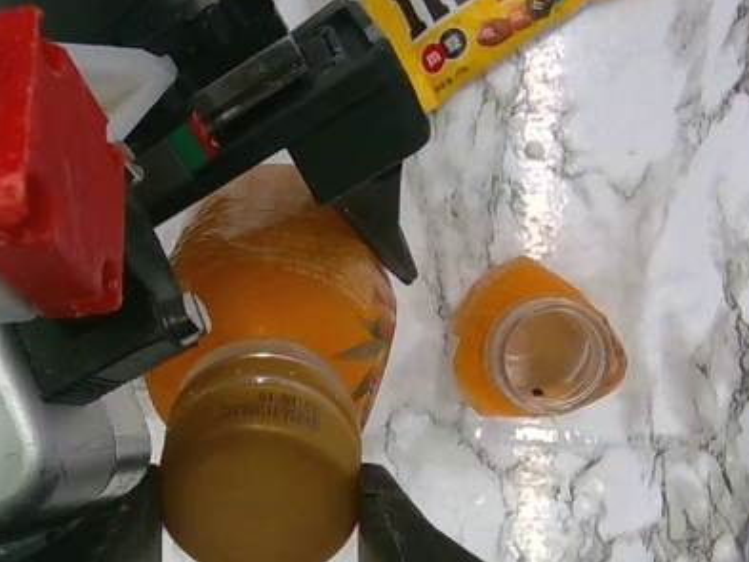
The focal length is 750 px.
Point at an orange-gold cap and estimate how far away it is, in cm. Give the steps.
Position in the image: (262, 454)
Edge pixels: (162, 461), (359, 461)
Span in pixels = 359 - 162 = 197 px
Actual span ≈ 3.6 cm
Distance from the camera = focal length × actual span / span in pixels = 750 × 3.6 / 197 = 13.7 cm
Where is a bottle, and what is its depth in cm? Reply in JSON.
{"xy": [538, 351], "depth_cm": 24.5}
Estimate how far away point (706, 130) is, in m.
0.321
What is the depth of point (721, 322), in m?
0.330
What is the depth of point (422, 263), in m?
0.353
